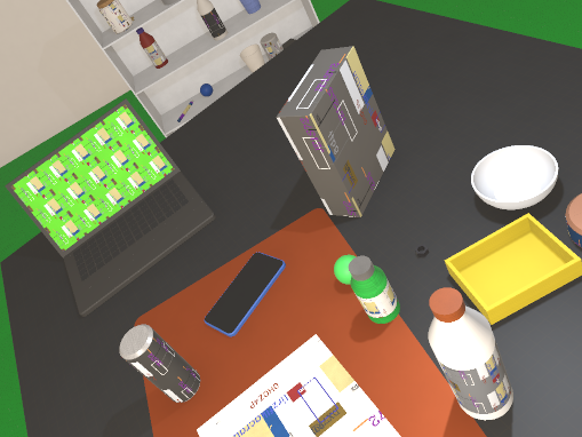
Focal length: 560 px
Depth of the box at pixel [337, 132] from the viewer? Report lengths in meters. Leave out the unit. 0.84
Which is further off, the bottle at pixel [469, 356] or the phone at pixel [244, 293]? phone
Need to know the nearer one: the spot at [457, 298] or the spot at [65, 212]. spot at [457, 298]
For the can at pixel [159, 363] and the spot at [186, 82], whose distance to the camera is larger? spot at [186, 82]
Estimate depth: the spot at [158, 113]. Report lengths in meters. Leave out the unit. 2.46
